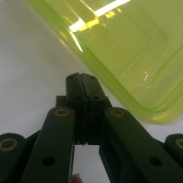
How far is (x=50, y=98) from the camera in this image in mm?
130

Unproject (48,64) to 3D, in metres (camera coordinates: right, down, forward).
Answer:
(-0.036, -0.022, 0.133)

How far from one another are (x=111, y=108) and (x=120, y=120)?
1.1 centimetres

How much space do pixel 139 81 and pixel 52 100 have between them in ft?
0.306

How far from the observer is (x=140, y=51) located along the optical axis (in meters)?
0.178

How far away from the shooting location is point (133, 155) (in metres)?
0.056

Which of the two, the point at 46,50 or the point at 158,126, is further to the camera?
the point at 158,126

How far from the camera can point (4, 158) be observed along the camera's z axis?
0.168ft

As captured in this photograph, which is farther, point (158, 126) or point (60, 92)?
point (158, 126)

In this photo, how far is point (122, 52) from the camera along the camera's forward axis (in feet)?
0.564

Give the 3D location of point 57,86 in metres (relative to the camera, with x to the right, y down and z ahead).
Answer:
(-0.028, -0.004, 0.132)

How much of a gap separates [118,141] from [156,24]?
0.160 meters

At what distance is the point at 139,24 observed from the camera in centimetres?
17.8

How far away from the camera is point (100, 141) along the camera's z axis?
8.7 centimetres

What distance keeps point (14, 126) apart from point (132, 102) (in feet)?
0.374

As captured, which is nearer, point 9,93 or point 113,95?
point 9,93

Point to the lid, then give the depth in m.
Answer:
(143, 49), 0.179 m

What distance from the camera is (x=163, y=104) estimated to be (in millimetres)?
179
